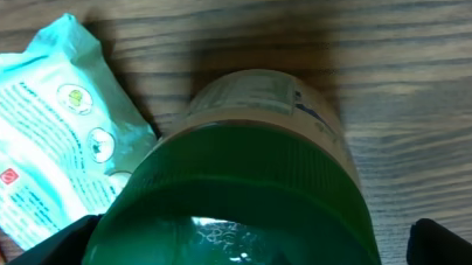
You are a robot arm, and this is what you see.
Lining up with the green-lidded round jar — what's the left/right and up/down move for the gripper? A rough figure will do. Say it as you would aloud.
=> Left zero centimetres, then up two centimetres.
Do you need to move left to be aligned with the teal packet?
=> Yes.
Would moving the gripper 3 centimetres in its pointing direction leave it still before the teal packet?
=> Yes.
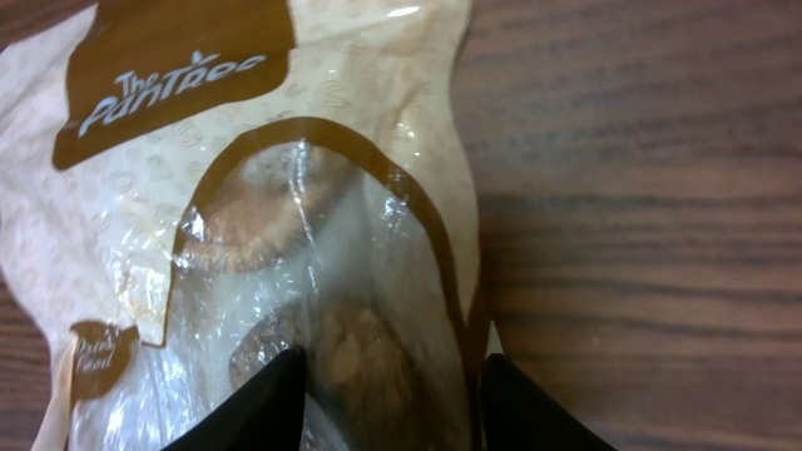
Lining up with the bag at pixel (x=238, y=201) — what's the left/right and up/down move for the gripper? A rough figure will do. Say it as you would aloud.
=> Left four centimetres, then up three centimetres.
Would moving the gripper 1 centimetre in its pointing direction leave it still before the bag?
=> Yes.
